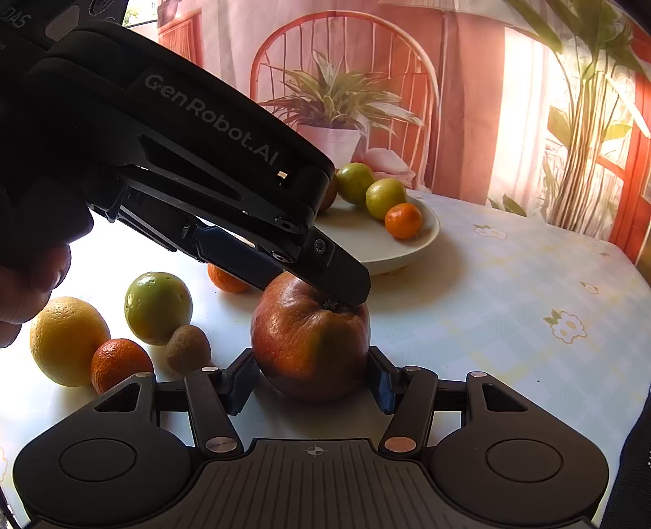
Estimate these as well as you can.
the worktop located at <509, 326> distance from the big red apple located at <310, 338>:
16 centimetres.
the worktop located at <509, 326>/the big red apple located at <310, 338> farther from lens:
The worktop.
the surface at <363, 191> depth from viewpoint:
32 centimetres.
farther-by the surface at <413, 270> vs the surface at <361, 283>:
13 centimetres.
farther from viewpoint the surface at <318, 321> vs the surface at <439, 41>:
The surface at <439, 41>.
